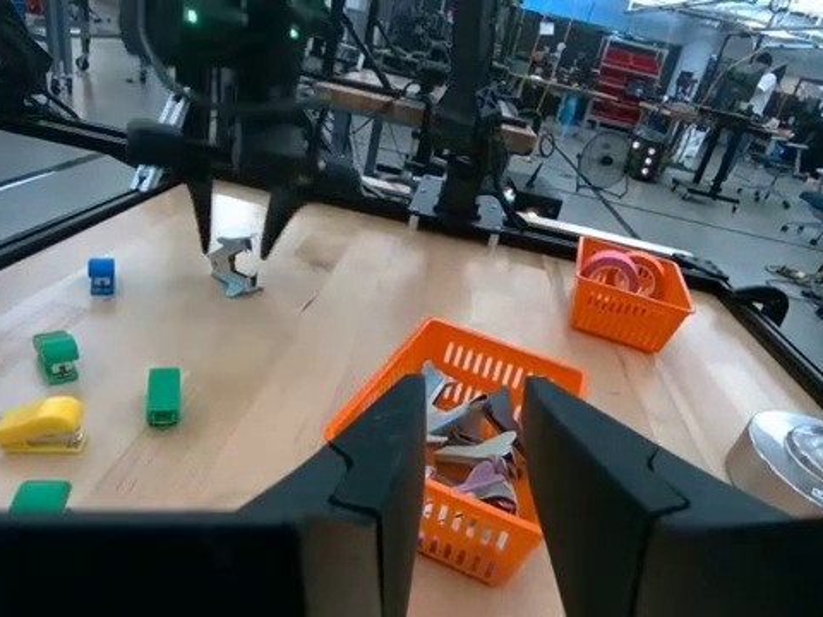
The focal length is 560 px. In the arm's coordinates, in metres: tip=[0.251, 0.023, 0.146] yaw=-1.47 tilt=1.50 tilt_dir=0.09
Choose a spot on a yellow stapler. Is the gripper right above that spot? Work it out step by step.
Yellow stapler: at (36, 429)
Going straight down, the gripper lands: below the image
Offset right in the image ≈ -0.179 m
Offset up in the image ≈ 0.129 m
Image right, in the arm's axes = (cos(yaw), sin(yaw)) = (cos(-1.47), sin(-1.47)) = (0.101, -0.995)
Image up, in the arm's axes = (-sin(yaw), cos(yaw)) = (0.995, 0.101)
Move = offset right × image right + offset up × image up = -0.179 × (0.101, -0.995) + 0.129 × (0.995, 0.101) = (0.110, 0.191) m
Goal = tip + move = (0.251, 0.023) + (0.110, 0.191) = (0.361, 0.214) m
Length of the move = √(0.110² + 0.191²) = 0.220 m
Lined up (within 0.02 m)? 0.220 ≥ 0.02, so no
